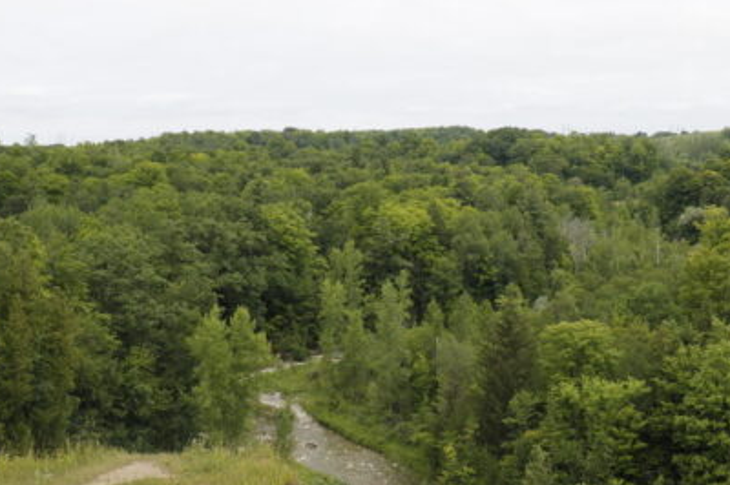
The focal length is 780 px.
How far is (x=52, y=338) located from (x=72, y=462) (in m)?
14.6

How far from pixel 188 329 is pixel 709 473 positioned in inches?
938

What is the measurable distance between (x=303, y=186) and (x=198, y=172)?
1080 centimetres

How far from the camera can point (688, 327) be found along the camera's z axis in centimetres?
3426

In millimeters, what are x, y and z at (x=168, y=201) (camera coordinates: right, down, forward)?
(-15412, -3149, 62159)

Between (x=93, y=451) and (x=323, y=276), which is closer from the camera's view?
(x=93, y=451)

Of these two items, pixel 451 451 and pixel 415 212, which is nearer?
pixel 451 451

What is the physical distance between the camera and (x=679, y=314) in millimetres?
38646

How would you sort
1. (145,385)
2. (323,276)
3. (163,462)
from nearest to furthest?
(163,462) < (145,385) < (323,276)

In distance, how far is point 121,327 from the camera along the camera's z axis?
36049 millimetres

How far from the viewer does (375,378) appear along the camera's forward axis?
4789 cm

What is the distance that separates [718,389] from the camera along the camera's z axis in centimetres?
2833

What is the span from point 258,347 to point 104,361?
22.4 ft

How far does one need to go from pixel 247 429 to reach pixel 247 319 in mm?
5127

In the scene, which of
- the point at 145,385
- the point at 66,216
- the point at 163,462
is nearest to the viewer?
the point at 163,462

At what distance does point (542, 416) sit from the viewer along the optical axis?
1313 inches

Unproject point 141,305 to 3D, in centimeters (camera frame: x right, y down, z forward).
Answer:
(-1041, 298, 3658)

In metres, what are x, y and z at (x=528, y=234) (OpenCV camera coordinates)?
(14.99, -0.68, 71.28)

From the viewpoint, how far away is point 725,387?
28.3m

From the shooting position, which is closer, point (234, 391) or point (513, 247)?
point (234, 391)

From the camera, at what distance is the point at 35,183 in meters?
66.6

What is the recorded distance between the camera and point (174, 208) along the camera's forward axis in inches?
2428

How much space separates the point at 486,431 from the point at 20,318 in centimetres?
1999
